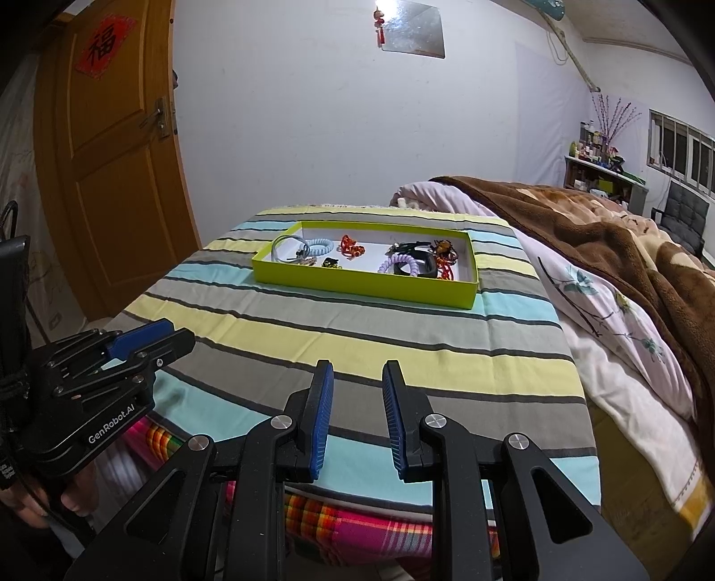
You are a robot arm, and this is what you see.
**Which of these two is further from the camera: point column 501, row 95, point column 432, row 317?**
point column 501, row 95

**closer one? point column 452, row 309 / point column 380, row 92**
point column 452, row 309

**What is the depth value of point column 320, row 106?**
around 1.148 metres

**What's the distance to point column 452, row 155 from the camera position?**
around 1.452 metres

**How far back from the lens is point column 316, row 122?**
around 1.197 metres

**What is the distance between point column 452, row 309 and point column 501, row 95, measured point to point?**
around 1.886 metres

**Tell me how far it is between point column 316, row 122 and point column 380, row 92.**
around 0.392 metres

